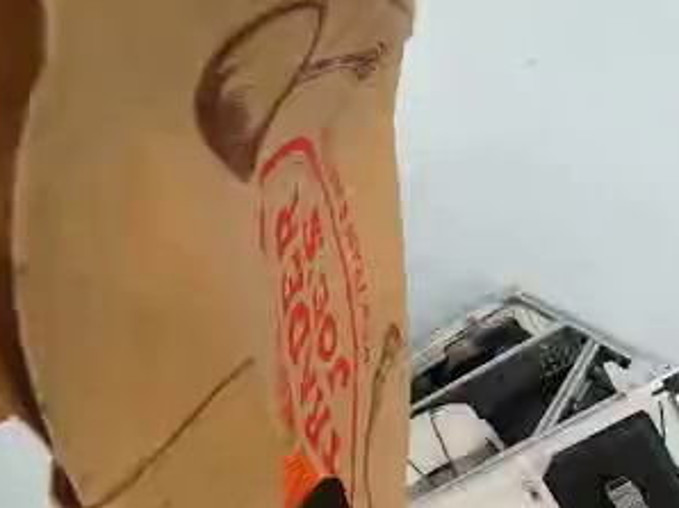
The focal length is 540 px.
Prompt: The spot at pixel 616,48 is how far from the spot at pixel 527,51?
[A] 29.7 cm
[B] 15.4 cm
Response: [B]

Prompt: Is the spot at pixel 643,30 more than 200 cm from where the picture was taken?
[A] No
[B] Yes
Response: [A]

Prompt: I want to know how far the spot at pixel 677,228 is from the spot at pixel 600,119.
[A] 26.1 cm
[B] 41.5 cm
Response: [A]

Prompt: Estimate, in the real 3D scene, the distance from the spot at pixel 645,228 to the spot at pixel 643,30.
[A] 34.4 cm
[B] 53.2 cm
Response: [A]

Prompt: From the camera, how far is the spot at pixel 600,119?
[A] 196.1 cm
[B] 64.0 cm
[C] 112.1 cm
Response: [C]

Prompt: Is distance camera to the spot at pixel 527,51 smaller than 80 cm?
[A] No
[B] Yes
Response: [A]

